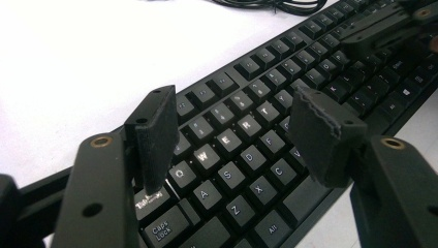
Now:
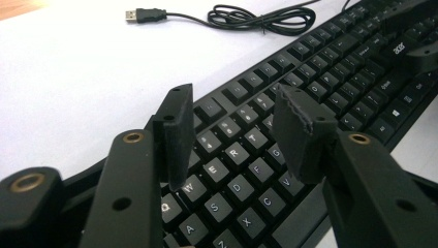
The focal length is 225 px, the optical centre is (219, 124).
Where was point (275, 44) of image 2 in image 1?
[286, 23]
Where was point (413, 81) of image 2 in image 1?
[425, 61]
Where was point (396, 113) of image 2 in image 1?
[406, 92]
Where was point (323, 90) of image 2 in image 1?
[334, 67]
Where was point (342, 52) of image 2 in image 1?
hidden
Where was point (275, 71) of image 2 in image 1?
[287, 48]
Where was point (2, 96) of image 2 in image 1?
[15, 67]
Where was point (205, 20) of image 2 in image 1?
out of view
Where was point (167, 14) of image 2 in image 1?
out of view
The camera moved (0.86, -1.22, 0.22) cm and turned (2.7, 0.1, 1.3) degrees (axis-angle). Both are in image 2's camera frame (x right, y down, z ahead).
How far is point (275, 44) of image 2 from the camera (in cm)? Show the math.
Match in image 1: (286, 23)
Lens distortion: small
With the camera's turn undone = (286, 23) rotated by (-2.7, -0.1, -1.3) degrees = (282, 34)
Parallax in y = 34 - 44 = -10 px
Pixels from centre = 34 - 124 = -90 px
Depth = (focal length × move down - pixels from centre × move ahead) / parallax = (225 × (-1.22) - (-90) × 0.22) / (-10) = (-274.5 - (-19.8)) / (-10) = -254.7 / (-10) = 25.5 cm
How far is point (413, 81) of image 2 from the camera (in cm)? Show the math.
Match in image 1: (425, 61)
Lens distortion: small
With the camera's turn undone = (425, 61) rotated by (-2.7, -0.1, -1.3) degrees = (420, 68)
Parallax in y = 68 - 81 = -13 px
Pixels from centre = 68 - 124 = -56 px
Depth = (focal length × move down - pixels from centre × move ahead) / parallax = (225 × (-1.22) - (-56) × 0.22) / (-13) = (-274.5 - (-12.32)) / (-13) = -262.18 / (-13) = 20.2 cm
